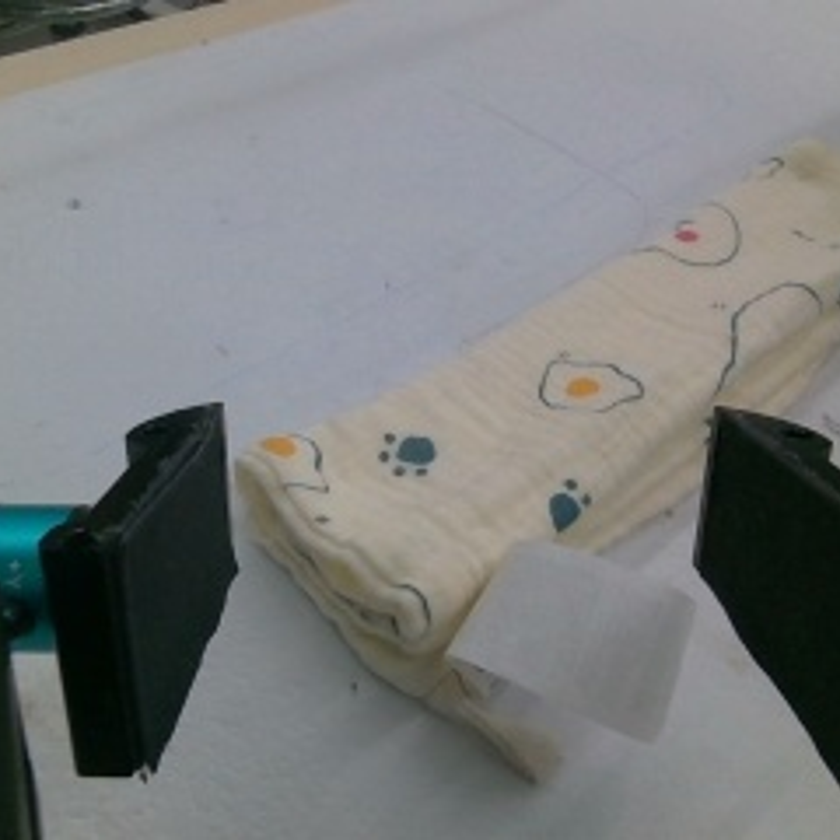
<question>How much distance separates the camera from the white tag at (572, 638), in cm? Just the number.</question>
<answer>14.8</answer>
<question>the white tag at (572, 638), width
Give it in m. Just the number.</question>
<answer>0.041</answer>
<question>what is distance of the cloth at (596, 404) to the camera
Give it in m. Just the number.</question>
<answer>0.212</answer>
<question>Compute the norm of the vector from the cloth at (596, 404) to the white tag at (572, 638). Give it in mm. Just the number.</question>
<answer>82</answer>
